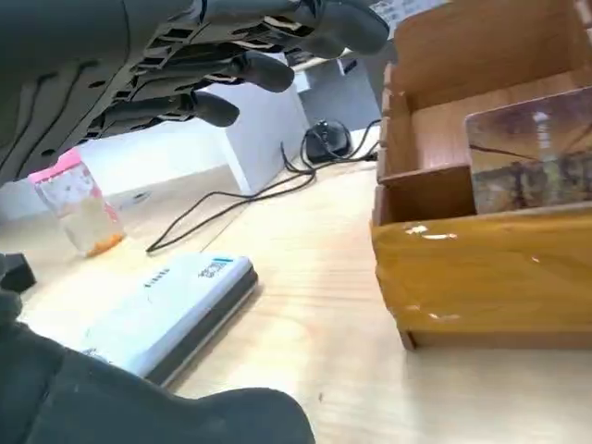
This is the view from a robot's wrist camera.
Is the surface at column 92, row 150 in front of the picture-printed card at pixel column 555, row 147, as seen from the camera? No.
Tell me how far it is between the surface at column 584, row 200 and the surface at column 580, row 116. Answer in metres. 0.032 m
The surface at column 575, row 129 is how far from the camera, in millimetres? The surface at column 575, row 129 sits about 150 mm away.
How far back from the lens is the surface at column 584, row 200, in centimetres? It's 15.3 cm away.
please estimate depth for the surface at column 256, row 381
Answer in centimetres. Around 21.6 cm.
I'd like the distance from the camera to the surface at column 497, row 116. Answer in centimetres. Its depth is about 15.9 cm.
